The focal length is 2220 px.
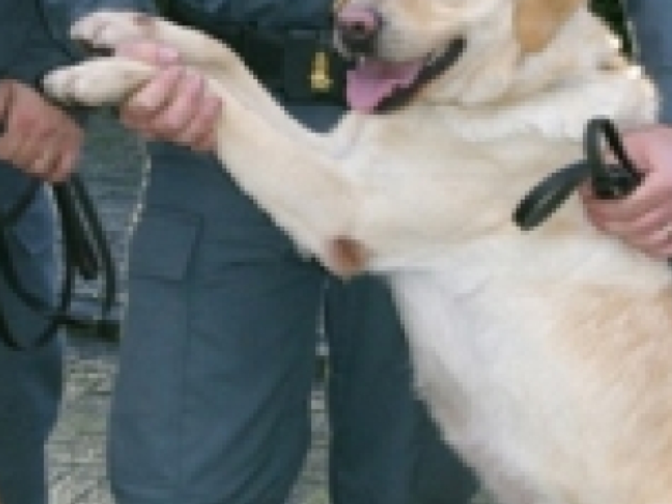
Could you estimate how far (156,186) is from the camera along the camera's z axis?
12.1 feet

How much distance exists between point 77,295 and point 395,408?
367cm

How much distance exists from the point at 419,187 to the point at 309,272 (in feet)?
0.88

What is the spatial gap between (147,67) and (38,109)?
21.0 inches

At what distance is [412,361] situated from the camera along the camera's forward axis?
3.66m

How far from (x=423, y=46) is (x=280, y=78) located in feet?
1.08

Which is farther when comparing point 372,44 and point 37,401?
point 37,401

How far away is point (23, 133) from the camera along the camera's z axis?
12.5ft

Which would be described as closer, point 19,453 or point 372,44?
point 372,44

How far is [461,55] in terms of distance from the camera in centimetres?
348

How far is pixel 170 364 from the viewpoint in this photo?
358cm

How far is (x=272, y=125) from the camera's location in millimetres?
3440

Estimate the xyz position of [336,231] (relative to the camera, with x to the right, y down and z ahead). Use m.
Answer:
(0.00, -0.03, 3.46)

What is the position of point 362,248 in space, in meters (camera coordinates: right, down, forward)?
(0.04, -0.01, 3.50)

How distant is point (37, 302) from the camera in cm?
403

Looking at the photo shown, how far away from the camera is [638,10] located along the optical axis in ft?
12.2

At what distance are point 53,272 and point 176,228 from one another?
1.90 ft

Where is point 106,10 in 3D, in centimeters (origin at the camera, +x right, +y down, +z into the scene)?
(-36, -38, 349)

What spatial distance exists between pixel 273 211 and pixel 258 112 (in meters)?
0.16

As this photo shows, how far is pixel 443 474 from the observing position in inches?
149
